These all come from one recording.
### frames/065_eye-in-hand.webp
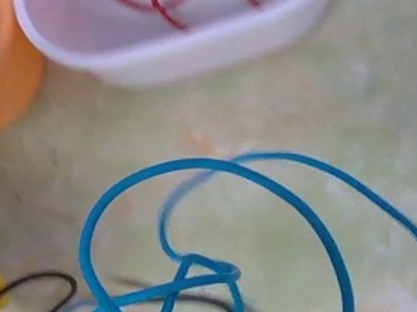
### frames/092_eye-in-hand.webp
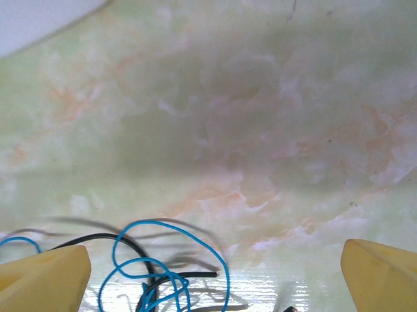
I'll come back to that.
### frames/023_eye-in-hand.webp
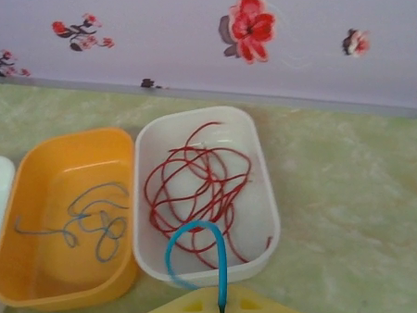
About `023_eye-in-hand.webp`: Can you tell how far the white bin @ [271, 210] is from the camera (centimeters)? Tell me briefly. Its depth is about 40.3 centimetres.
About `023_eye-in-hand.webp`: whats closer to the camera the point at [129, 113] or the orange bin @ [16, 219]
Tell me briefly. The orange bin @ [16, 219], it seems.
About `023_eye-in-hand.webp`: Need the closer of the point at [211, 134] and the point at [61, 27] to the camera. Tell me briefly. The point at [211, 134], it seems.
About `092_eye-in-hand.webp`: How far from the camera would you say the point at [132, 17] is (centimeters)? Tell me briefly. Roughly 16.9 centimetres.
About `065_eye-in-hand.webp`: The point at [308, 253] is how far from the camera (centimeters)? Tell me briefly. The point at [308, 253] sits about 29.1 centimetres away.
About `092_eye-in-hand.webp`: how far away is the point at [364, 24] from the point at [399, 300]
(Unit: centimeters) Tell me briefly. Estimated: 15.9 centimetres.
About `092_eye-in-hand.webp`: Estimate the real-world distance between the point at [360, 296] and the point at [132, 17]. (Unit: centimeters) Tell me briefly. Straight line: 19.4 centimetres.
